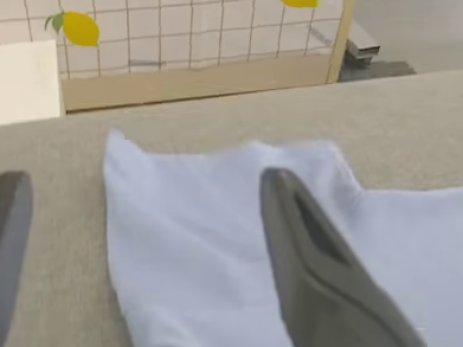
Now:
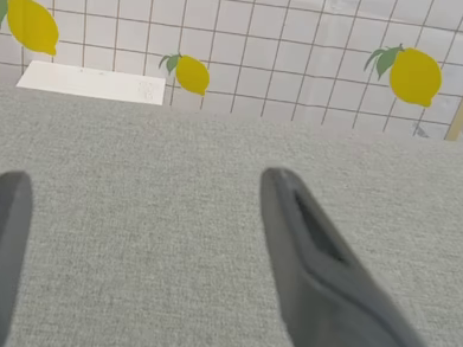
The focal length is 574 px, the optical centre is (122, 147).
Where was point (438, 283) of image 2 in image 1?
hidden
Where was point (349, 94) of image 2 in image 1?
[240, 12]
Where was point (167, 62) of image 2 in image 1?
[52, 22]
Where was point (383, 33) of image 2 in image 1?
out of view
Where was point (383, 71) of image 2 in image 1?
out of view
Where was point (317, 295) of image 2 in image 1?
on the gripper
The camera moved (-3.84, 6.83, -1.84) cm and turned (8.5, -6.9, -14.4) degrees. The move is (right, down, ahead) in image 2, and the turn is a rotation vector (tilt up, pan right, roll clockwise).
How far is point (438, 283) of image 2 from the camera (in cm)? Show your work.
Same point in image 1: hidden, so can't triangulate
Estimated depth ≈ 25.9 cm
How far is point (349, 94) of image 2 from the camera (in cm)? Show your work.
Same point in image 1: (240, 12)
Lens distortion: small
With the camera's turn undone = (240, 12) rotated by (-8.5, 6.9, 14.4) degrees = (331, 138)
Shift in y = 138 - 94 = 44 px
Pixels from centre = 138 - 147 = -9 px
Depth = (focal length · move down - pixels from centre · move ahead) / shift = (574 · 6.83 - (-9) · (-1.84)) / 44 = (3920.42 - 16.56) / 44 = 3903.86 / 44 = 88.7 cm
